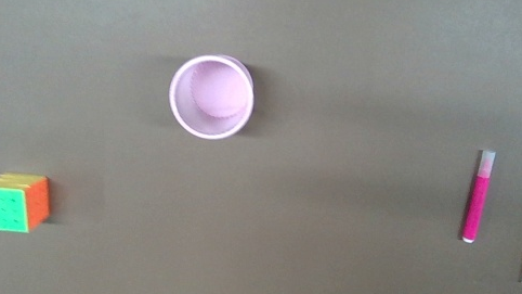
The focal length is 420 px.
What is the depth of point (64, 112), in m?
0.559
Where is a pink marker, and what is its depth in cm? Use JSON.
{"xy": [479, 197], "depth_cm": 56.8}
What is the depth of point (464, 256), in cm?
60.2
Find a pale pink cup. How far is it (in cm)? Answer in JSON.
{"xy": [210, 96], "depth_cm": 54.1}
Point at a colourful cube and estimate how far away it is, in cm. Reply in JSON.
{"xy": [12, 202], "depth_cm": 53.6}
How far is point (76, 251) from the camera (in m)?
0.620
